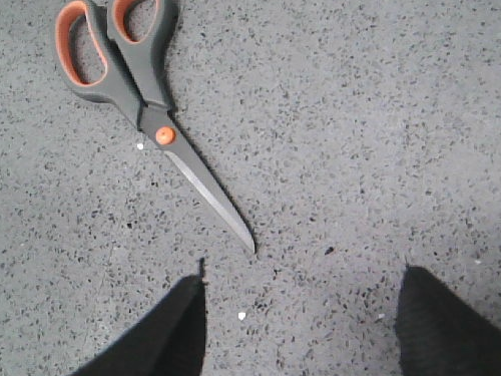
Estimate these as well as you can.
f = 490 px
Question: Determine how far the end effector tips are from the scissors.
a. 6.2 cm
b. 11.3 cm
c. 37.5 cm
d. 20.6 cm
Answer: d.

